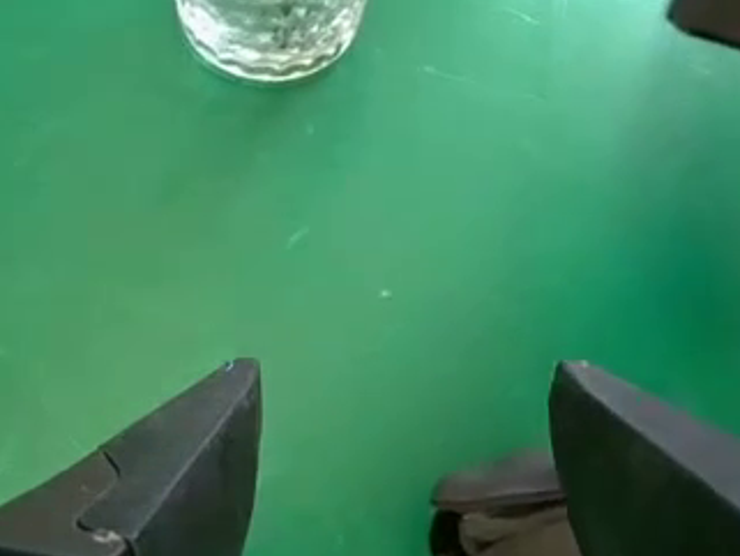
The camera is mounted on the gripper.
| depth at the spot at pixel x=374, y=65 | 26cm |
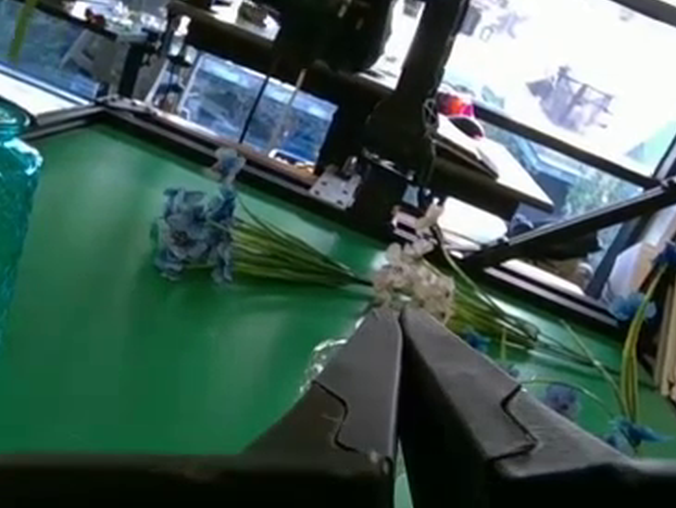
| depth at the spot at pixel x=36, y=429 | 31cm |
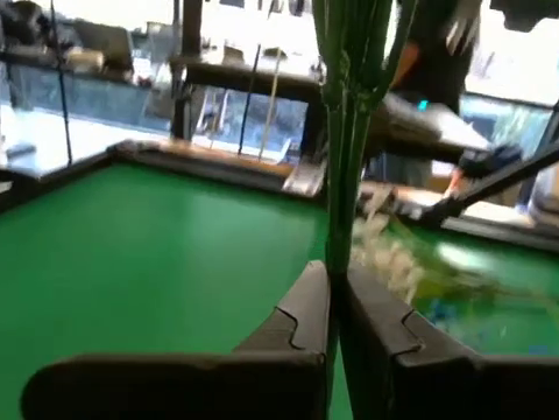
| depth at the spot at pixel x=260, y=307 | 37cm |
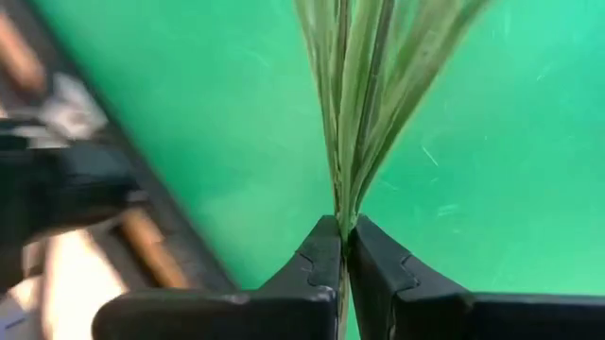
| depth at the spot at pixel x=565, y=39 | 19cm |
